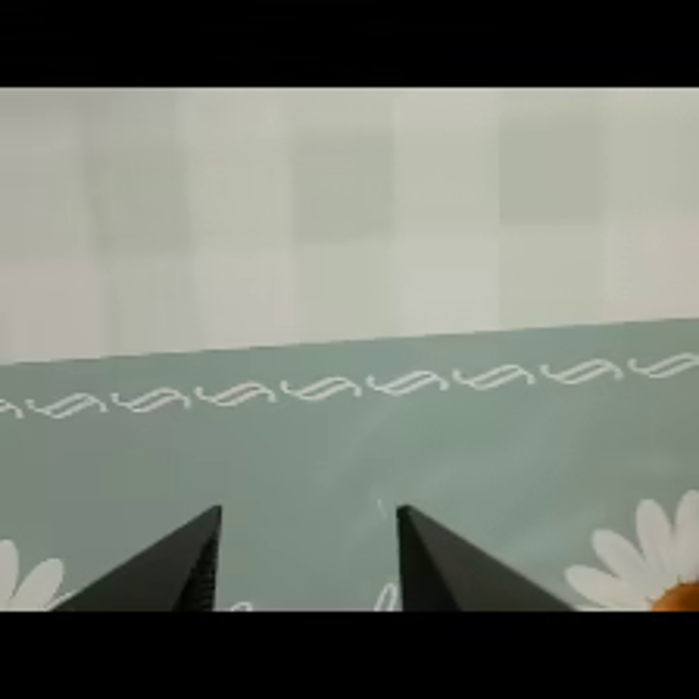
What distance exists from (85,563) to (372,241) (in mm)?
193

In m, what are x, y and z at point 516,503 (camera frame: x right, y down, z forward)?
(0.094, 0.051, 0.315)

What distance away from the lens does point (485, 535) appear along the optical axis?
0.319 meters

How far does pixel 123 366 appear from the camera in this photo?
1.006 feet

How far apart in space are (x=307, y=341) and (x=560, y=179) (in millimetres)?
119

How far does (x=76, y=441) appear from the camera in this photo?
0.316 metres

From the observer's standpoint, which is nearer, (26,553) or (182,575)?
(182,575)

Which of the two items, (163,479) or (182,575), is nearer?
(182,575)

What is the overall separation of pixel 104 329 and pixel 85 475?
0.221 feet

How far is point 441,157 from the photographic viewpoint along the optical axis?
0.922ft

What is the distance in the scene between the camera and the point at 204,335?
0.995 feet

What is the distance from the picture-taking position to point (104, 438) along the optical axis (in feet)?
1.032

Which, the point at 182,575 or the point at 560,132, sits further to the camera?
the point at 560,132

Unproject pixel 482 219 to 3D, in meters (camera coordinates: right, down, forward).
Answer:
(0.072, -0.068, 0.287)

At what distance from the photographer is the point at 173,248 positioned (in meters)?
0.294

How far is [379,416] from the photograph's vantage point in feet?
1.014

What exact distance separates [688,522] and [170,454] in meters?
0.227

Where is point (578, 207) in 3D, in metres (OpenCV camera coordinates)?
(0.110, -0.072, 0.285)

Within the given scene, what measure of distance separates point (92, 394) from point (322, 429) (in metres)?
0.101

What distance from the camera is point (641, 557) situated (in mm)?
314

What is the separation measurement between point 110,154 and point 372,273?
11.5 cm
